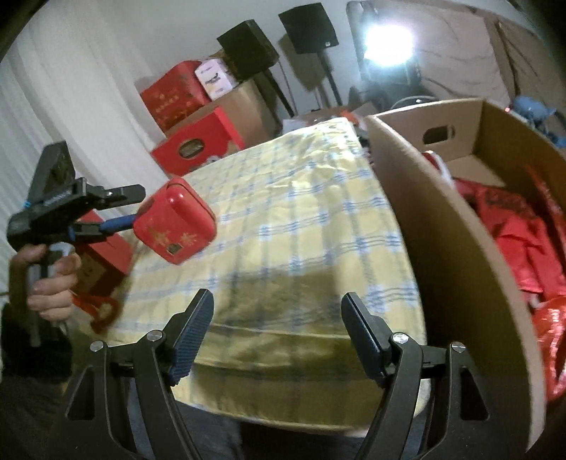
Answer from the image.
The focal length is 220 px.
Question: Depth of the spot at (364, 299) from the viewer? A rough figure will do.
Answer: 128mm.

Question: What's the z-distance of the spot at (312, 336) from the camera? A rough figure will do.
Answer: 132mm.

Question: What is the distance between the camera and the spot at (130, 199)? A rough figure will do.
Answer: 183mm.

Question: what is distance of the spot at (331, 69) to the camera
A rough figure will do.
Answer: 820mm.

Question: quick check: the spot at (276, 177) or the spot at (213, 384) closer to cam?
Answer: The spot at (213, 384).

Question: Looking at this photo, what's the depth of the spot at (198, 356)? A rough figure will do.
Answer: 155mm.

